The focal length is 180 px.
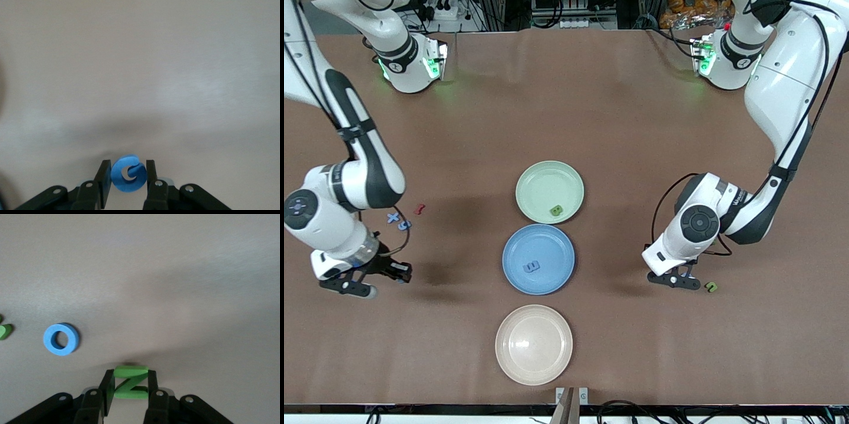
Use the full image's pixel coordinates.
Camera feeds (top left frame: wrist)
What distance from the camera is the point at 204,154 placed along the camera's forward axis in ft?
0.793

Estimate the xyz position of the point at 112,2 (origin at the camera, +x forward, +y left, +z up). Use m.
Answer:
(0.260, 0.041, 0.153)

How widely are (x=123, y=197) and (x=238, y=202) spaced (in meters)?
0.159

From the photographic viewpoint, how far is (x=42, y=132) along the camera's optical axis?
0.274m

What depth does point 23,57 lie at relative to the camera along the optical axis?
277 mm

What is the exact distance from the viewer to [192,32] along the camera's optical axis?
246 mm

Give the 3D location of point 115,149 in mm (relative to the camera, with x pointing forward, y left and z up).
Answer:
(257, 36, -64)

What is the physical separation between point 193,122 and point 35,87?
0.247 meters

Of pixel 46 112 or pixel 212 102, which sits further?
pixel 46 112

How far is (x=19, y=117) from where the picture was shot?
0.279 m

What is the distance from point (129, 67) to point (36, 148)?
193mm

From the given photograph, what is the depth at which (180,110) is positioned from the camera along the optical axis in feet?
0.808

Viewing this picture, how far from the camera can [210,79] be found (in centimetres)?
24.2

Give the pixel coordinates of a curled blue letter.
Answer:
(127, 174)

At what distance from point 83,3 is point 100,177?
257mm

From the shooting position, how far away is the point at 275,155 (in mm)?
231

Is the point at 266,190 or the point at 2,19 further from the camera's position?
the point at 2,19
